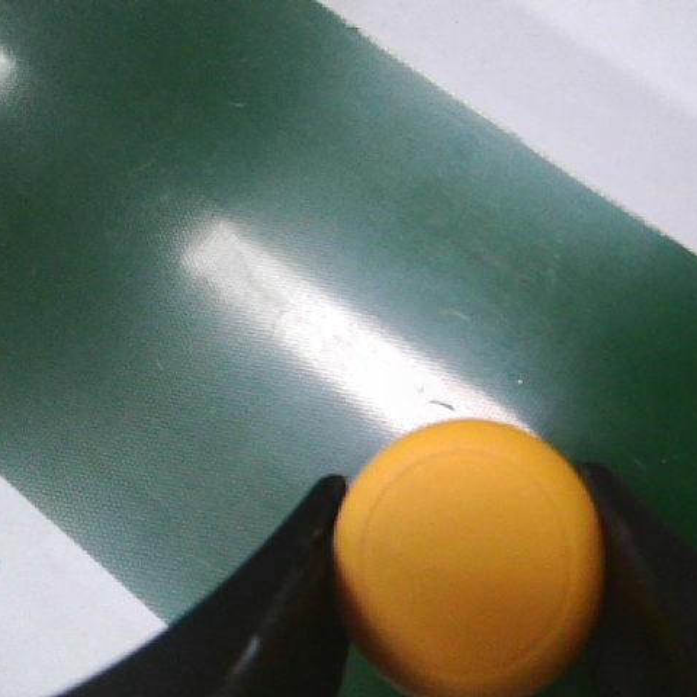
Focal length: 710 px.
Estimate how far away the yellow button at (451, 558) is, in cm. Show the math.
Real span ≈ 3.5 cm
Endpoints: (336, 558), (603, 558)
Span in the image = 603 - 336 = 267 px
Distance from the camera = focal length · real span / span in the image = 710 · 3.5 / 267 = 9.3 cm
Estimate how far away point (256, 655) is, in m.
0.07
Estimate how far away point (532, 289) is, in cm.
18.1
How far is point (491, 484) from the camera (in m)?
0.10
